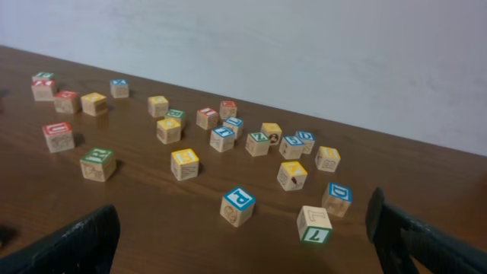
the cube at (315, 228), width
43 mm
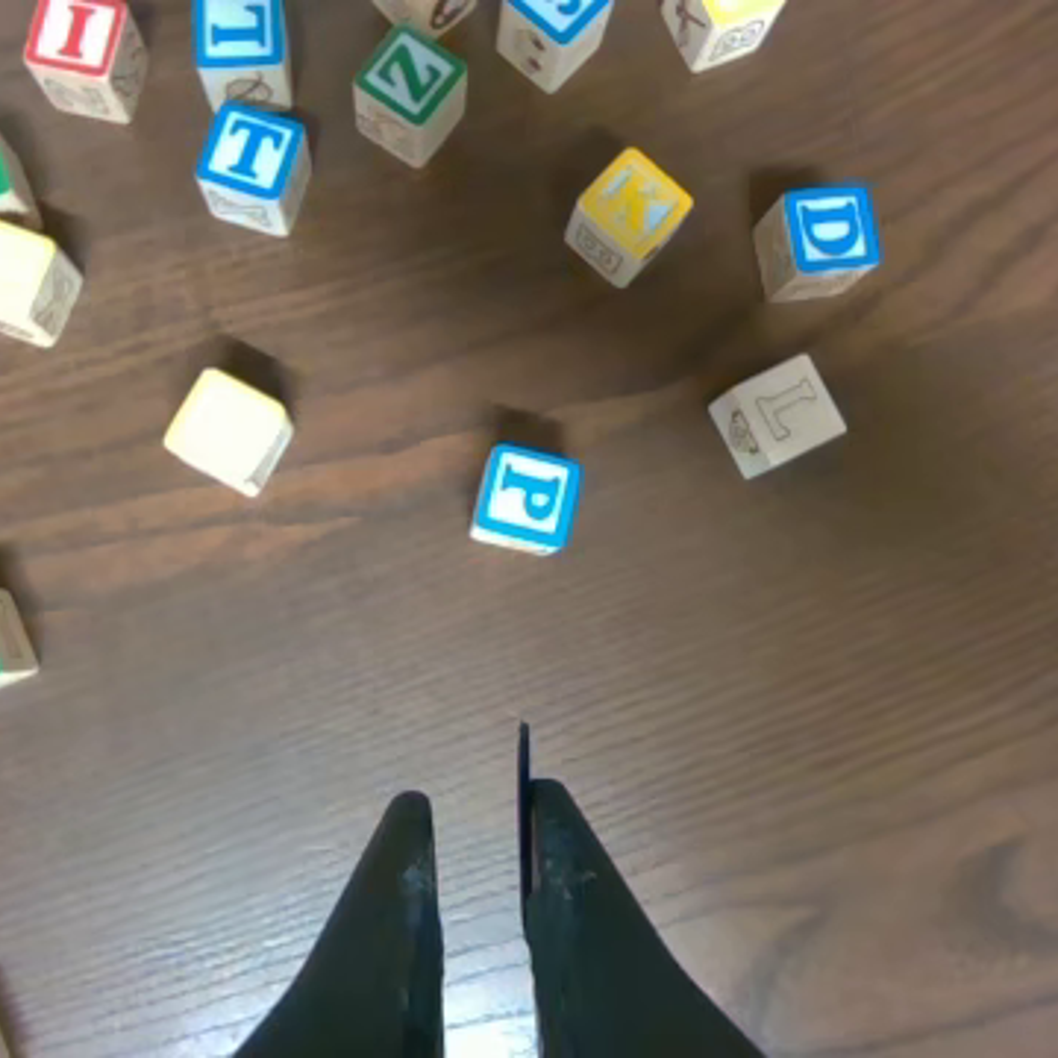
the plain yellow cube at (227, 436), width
34 mm
